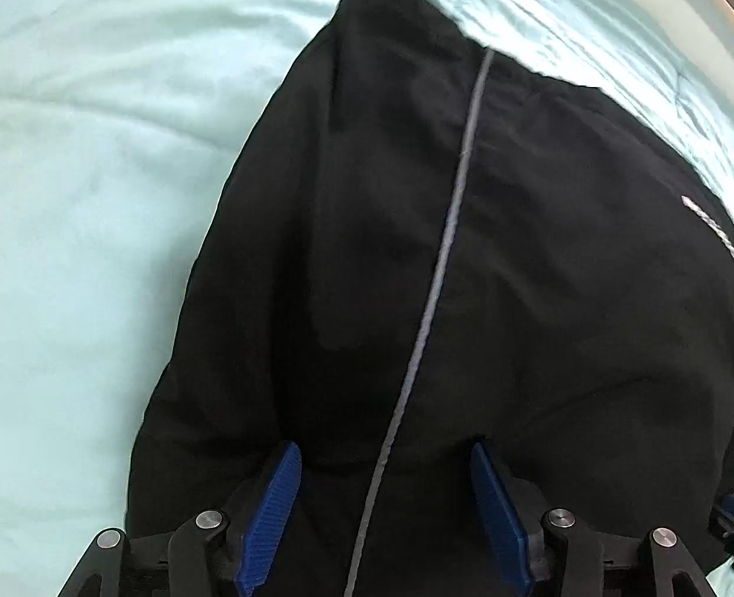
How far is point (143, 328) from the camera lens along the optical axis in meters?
0.127

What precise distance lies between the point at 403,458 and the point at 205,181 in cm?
14.3

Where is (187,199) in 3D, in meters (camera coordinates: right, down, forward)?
(-0.081, -0.047, 0.146)

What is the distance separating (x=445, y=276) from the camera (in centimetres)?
11.7

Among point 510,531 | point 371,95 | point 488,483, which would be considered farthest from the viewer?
point 371,95

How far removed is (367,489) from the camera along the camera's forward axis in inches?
4.12

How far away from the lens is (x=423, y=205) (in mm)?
122

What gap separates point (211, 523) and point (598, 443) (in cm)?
13.2

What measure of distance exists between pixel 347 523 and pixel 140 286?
123mm

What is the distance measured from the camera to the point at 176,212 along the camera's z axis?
14.3 cm

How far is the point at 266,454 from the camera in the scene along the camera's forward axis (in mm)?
102

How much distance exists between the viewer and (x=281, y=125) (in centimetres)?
11.9

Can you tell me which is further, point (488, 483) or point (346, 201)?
point (346, 201)

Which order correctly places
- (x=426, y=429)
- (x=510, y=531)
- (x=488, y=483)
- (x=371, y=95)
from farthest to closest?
(x=371, y=95) > (x=426, y=429) > (x=488, y=483) > (x=510, y=531)

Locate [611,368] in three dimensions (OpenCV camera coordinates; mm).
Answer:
(95, 25, 117)

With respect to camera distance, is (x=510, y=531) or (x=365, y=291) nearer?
(x=510, y=531)

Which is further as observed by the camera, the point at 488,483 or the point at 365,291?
the point at 365,291

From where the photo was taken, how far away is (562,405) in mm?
115

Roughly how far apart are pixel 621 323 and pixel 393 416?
0.329ft

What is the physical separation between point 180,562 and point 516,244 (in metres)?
0.138

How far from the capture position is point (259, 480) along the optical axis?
0.274 ft

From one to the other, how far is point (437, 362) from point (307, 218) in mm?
62

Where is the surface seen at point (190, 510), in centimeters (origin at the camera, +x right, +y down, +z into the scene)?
(-5.8, 6.4, 9.1)
